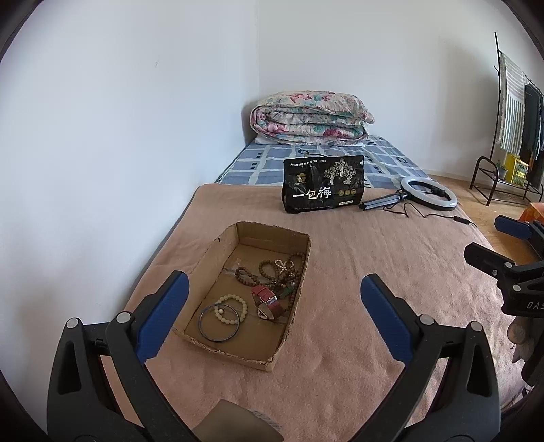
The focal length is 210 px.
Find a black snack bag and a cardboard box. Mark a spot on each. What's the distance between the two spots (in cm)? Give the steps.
Black snack bag: at (316, 183), depth ≈ 54.9 cm
Cardboard box: at (244, 244), depth ≈ 45.9 cm
Difference in the image plane ≈ 23.3 cm
Depth difference = 54.9 − 45.9 = 9.0 cm
Total distance = √(difference in the image plane² + depth difference²) = √(23.3² + 9.0²) = 25.0 cm
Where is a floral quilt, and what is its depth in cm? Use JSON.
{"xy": [306, 117], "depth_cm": 112.7}
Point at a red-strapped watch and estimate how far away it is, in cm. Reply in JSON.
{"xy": [267, 303], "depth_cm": 28.1}
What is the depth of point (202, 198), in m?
0.64
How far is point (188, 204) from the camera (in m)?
0.63
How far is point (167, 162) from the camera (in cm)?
50.0
